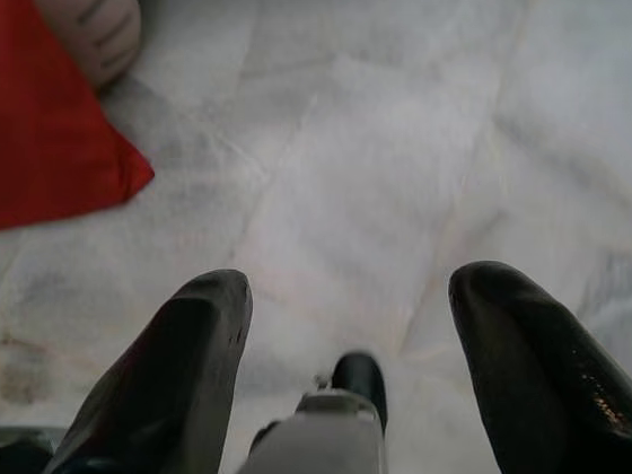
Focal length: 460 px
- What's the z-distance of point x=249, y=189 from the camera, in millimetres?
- ~667mm.
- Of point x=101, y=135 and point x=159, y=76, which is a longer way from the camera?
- Point x=159, y=76.
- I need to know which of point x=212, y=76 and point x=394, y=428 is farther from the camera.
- Point x=212, y=76.
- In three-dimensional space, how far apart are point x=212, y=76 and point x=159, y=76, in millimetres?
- ~87mm.
